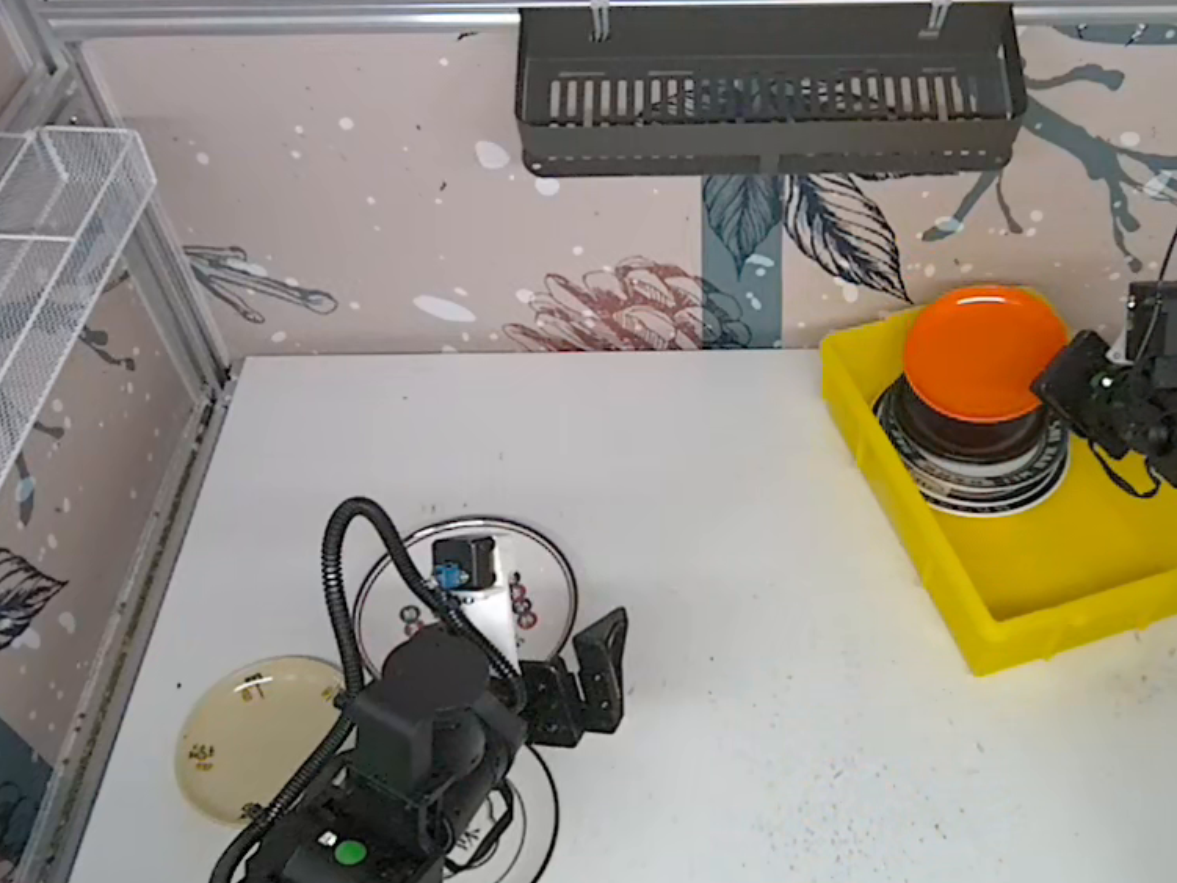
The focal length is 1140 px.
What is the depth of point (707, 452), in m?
1.168
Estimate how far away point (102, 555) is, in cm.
114.4
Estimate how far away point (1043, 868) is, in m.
0.895
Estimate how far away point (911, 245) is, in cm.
120.0
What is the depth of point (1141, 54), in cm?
103.0
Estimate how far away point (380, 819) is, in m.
0.609
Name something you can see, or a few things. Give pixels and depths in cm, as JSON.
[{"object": "black hanging basket", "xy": [610, 88], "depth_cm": 97.2}]
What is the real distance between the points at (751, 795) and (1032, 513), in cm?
39.0
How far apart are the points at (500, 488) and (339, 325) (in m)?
0.284
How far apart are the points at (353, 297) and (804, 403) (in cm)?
50.5
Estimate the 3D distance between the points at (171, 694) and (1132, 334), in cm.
85.1
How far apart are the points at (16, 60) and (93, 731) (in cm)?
58.8
